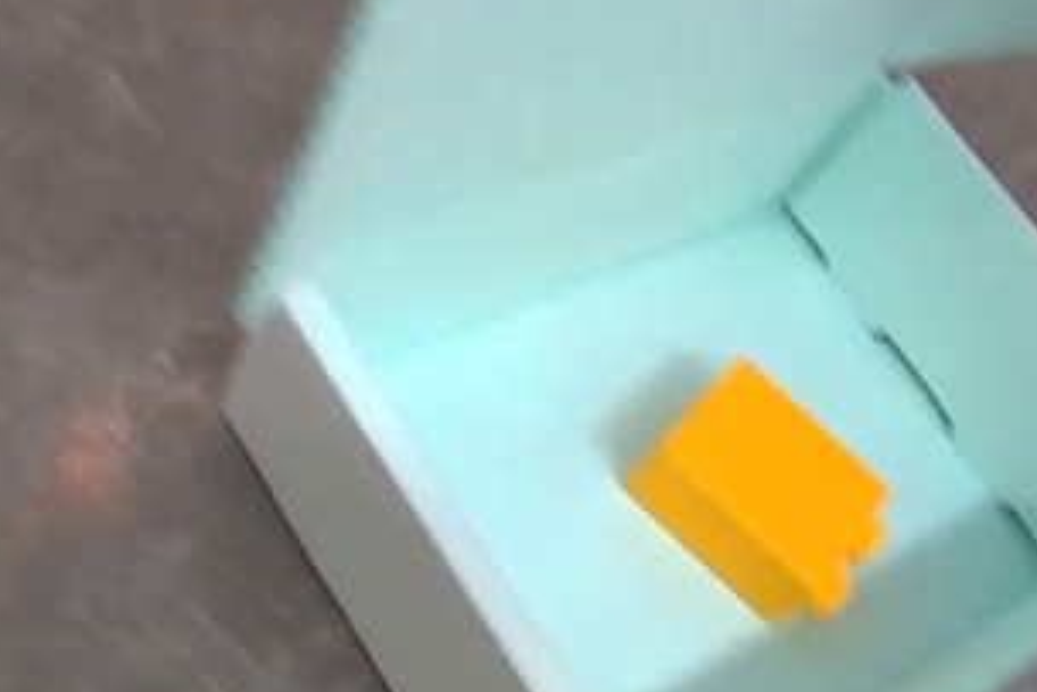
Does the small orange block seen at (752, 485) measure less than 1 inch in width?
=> No
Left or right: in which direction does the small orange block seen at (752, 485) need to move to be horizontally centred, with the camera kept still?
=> left
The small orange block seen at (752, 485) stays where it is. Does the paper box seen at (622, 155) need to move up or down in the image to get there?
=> down
